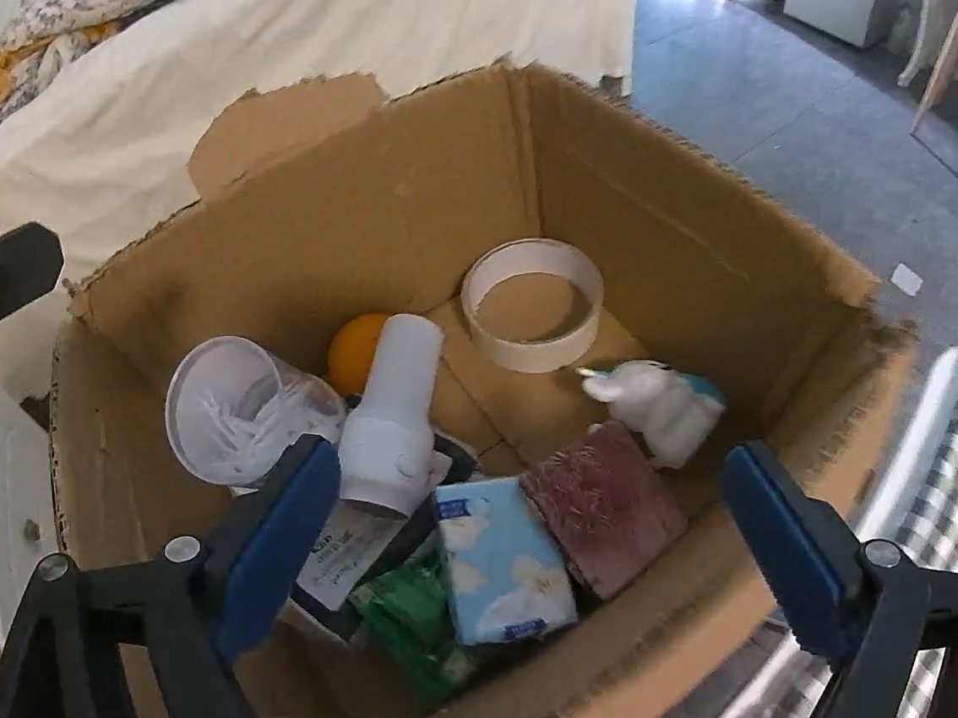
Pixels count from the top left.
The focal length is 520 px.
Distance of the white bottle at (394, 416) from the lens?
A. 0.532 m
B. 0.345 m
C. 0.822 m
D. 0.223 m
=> D
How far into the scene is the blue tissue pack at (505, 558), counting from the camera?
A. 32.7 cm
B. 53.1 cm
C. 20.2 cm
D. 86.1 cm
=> C
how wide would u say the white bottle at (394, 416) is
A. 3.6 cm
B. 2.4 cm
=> A
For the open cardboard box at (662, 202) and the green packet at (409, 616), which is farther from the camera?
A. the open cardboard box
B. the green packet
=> A
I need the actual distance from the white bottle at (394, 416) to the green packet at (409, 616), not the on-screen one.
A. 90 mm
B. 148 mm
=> A
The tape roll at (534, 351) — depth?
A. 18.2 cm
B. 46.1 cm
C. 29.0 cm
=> C
